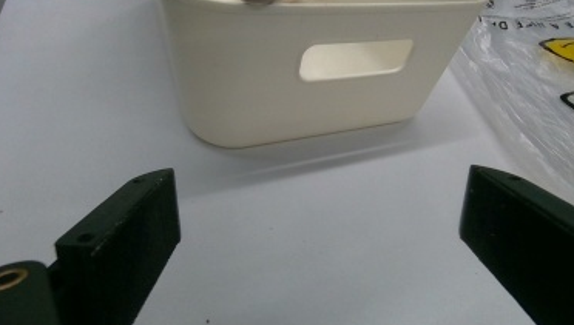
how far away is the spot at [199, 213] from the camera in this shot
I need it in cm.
17.9 centimetres.

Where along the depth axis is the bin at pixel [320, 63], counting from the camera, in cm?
It's roughly 29.6 centimetres from the lens.

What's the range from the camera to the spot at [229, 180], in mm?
About 197 millimetres from the camera.

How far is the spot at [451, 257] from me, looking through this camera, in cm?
It's roughly 18.1 centimetres from the lens.

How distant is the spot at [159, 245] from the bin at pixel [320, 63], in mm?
Straight line: 246 millimetres.

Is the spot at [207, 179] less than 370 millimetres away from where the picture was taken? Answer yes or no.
yes

